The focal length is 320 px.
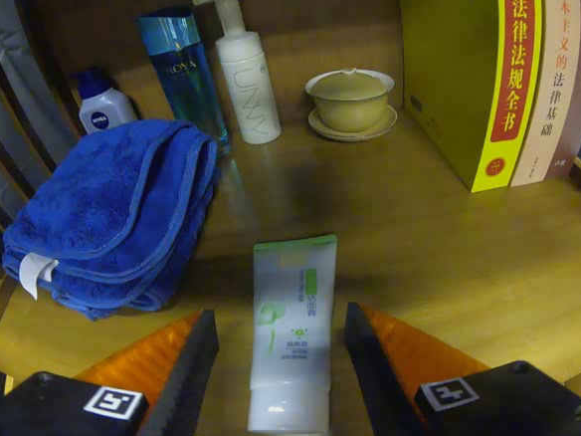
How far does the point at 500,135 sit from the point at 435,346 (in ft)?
0.523

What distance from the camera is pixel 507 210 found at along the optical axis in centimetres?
19.1

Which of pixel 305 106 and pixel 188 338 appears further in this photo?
pixel 305 106

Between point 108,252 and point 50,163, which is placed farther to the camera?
point 50,163

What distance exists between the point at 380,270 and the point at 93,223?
178 mm

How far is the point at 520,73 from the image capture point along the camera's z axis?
0.133 meters

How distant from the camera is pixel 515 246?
0.553 feet

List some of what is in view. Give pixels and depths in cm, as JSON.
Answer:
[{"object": "tall blue bottle", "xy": [182, 71], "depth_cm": 23.0}, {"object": "wooden countertop", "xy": [487, 265], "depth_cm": 16.5}, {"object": "white pump bottle", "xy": [244, 76], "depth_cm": 25.7}, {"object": "folded blue towel", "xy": [114, 215], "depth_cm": 17.5}, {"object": "small blue-capped bottle", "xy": [102, 103], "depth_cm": 27.2}, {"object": "saucer", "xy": [345, 136], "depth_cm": 27.5}]

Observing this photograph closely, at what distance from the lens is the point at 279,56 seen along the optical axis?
0.277m

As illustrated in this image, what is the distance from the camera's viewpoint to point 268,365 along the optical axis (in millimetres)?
141

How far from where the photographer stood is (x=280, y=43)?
10.49 inches

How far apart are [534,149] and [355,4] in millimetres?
219

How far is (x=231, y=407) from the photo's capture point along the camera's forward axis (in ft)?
0.434

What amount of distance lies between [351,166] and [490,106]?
0.425 ft

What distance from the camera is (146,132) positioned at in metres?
0.201

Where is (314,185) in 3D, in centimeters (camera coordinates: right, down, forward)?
(1.9, -2.9, 24.9)

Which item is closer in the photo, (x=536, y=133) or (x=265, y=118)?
(x=536, y=133)

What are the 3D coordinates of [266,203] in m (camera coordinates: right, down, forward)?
(-0.018, -0.012, 0.243)
